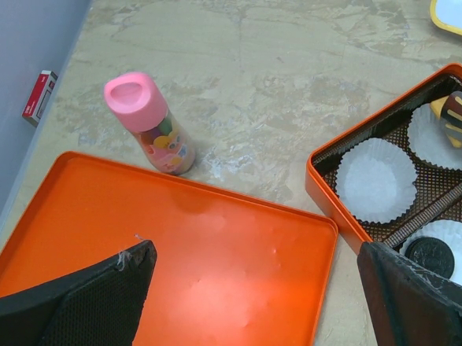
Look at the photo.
Moving the black cookie away from the photo's centre by pushing: which side is the pusher on, left or right?
Left.

If y increases upward from the bottom of the image, is the y of the pink-capped bottle near (131, 94) minus the y of the black cookie positive or negative?
Positive.

Measuring horizontal pixel position from the image's left edge, is the black cookie farther from that edge than the pink-capped bottle near (131, 94)?
Yes.

With pixel rows counted downward from the top edge, which has the smaller row number, the black cookie or the pink-capped bottle near (131, 94)?
The pink-capped bottle.

Suppose another picture is butted against this photo's right edge. Is the pink-capped bottle near (131, 94) nearer that shared border than the opposite edge?
No.

